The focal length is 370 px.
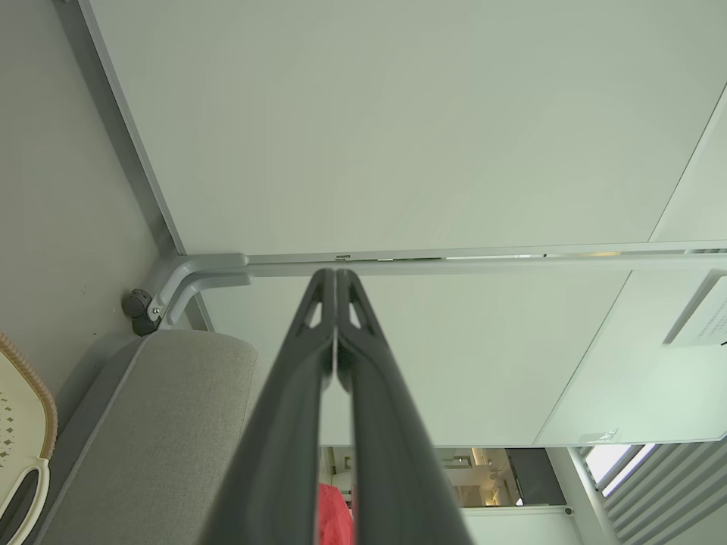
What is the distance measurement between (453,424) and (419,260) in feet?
2.748

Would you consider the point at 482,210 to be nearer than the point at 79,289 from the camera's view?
No

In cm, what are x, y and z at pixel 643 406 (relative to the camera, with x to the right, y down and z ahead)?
(105.7, 50.6, 149.5)

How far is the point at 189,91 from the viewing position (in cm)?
65.5

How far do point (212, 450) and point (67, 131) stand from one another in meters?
0.613

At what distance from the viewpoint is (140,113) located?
674 mm

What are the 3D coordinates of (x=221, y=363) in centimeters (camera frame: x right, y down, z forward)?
(-25.5, 16.4, 65.0)

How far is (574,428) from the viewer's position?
157.7 cm

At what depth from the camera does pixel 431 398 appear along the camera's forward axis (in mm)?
1360

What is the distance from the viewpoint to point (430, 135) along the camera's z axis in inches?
29.21

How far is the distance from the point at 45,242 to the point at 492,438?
163.1 cm

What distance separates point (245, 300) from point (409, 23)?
2.482 feet

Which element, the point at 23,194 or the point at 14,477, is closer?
the point at 14,477

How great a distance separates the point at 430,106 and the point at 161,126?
1.741 ft

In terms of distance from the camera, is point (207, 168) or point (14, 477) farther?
point (207, 168)

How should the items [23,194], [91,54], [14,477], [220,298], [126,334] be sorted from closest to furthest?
1. [14,477]
2. [23,194]
3. [91,54]
4. [126,334]
5. [220,298]

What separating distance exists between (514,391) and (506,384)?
63 mm

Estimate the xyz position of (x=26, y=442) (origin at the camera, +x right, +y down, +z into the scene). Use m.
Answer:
(-0.394, 0.202, 0.389)

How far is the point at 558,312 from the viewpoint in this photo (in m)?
1.101

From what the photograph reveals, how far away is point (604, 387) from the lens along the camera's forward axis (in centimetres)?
139.3

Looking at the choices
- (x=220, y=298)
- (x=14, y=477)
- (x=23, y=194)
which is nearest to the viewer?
(x=14, y=477)

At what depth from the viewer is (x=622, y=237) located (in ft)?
3.059

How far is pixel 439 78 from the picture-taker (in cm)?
67.0
